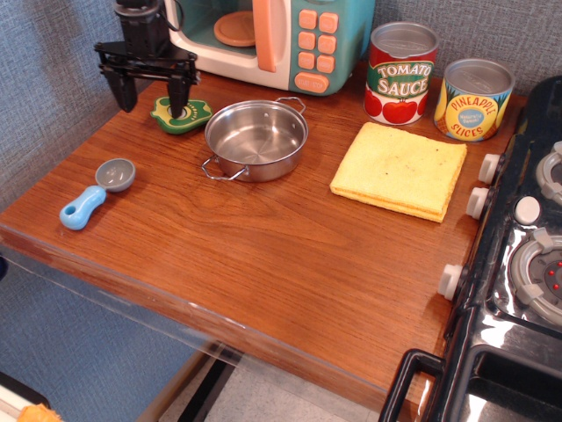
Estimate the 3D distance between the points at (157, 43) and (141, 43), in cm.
1.6
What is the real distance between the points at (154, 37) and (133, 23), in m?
0.023
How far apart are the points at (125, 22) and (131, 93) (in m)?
0.087
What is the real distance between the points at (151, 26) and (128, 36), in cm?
2.5
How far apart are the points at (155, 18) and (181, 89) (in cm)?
6.8
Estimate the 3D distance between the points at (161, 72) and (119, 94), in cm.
5.1
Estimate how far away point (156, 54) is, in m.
0.508
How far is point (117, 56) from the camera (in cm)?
53.0
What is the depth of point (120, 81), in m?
0.529
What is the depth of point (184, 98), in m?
0.553
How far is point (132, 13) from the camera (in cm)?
47.2
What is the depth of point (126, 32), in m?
0.493
